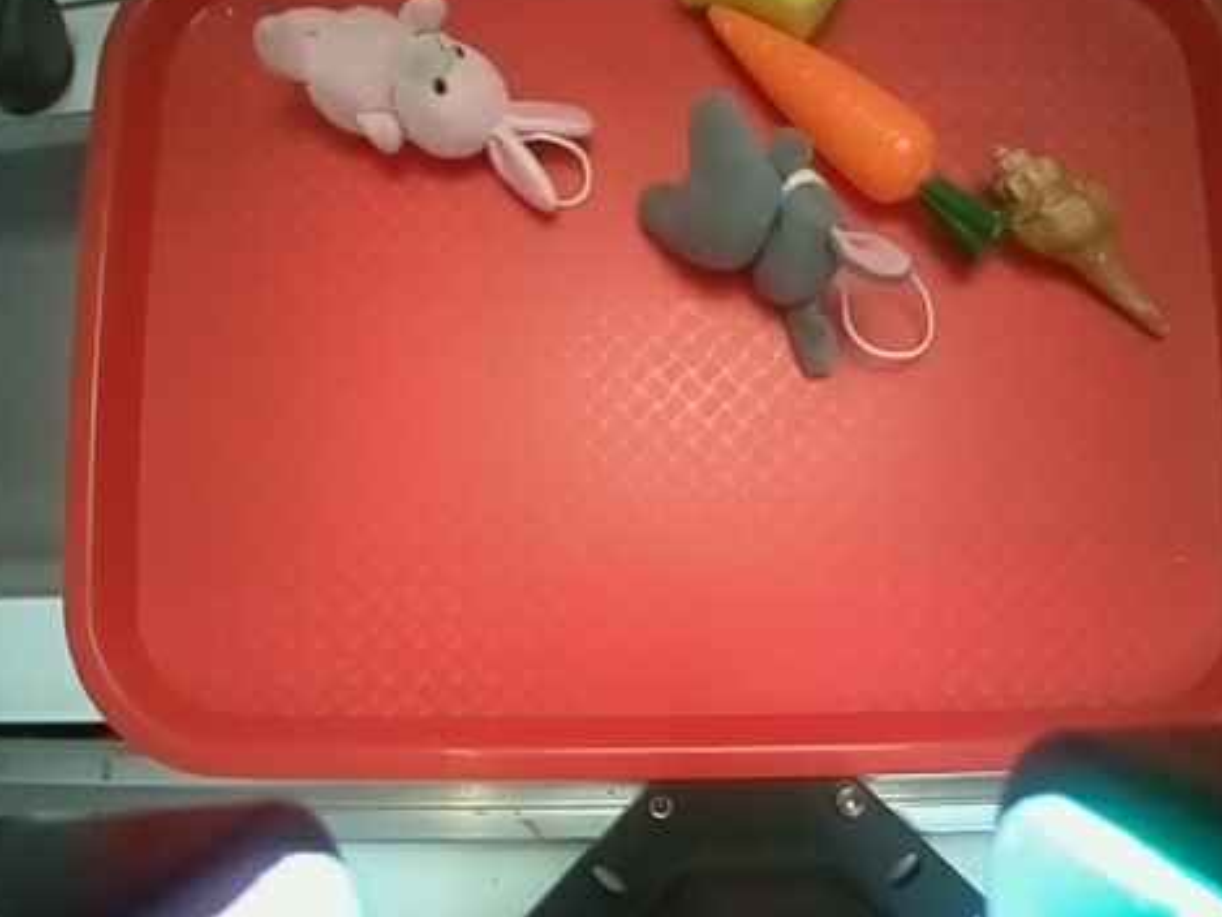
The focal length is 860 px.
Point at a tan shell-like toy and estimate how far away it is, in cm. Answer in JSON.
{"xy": [1077, 230], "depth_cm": 27.0}
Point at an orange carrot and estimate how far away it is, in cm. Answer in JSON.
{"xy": [827, 100], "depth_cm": 27.0}
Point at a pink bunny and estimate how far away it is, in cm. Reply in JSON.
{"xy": [407, 84], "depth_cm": 25.6}
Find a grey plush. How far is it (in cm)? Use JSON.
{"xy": [749, 204], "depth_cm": 25.1}
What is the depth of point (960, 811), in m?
0.284
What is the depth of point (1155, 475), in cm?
28.9
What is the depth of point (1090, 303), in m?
0.291
